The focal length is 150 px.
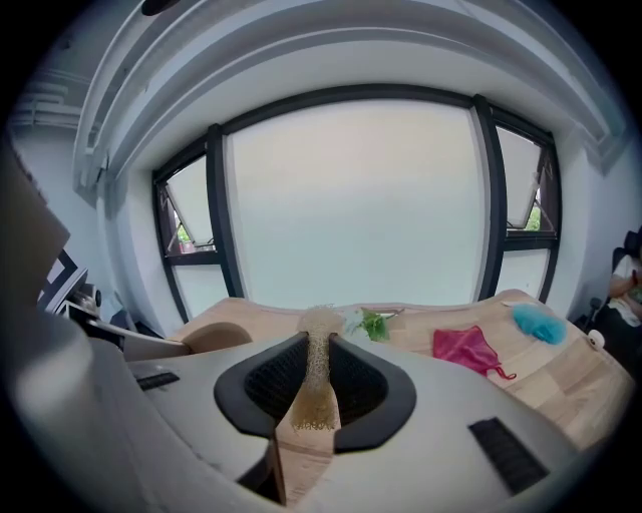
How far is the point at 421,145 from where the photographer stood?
23.57 inches

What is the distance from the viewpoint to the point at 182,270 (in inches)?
43.04

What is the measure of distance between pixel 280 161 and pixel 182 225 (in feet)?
4.34

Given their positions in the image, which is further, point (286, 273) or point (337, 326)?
point (286, 273)

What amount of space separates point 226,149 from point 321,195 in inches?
29.24

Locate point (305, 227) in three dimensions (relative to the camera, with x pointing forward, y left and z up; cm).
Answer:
(82.1, 8.7, 14.8)

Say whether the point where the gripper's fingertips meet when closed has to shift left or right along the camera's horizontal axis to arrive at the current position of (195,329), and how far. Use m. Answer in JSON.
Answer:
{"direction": "left", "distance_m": 0.432}

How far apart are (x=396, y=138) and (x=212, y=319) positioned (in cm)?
116.5

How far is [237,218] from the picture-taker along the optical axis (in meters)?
0.90

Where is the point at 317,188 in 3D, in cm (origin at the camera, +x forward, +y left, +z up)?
(75.9, 2.0, 34.8)

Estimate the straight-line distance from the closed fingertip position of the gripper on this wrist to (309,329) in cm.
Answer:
0.5

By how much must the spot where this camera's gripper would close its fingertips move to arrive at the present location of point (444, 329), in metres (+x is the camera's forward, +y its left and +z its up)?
(0.205, -0.336, -0.145)

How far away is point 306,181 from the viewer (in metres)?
0.76

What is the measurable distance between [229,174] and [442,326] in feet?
4.23

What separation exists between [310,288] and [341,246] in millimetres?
315

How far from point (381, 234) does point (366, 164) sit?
0.37 meters

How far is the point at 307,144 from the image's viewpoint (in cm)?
71.1

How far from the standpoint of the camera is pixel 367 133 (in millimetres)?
641

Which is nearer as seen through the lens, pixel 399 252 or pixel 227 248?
pixel 399 252

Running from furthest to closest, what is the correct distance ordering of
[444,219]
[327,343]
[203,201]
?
[203,201] → [444,219] → [327,343]

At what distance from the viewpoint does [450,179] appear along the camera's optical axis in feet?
1.99

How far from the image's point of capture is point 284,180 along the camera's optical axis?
78.1cm

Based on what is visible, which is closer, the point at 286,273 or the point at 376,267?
the point at 376,267

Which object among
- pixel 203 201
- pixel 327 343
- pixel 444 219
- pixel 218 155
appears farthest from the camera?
pixel 203 201

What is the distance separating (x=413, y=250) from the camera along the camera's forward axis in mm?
736

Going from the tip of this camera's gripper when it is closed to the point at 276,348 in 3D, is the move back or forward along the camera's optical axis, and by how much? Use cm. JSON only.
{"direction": "back", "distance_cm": 2.8}

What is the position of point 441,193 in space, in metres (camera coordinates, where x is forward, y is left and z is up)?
(0.637, -0.631, 0.319)
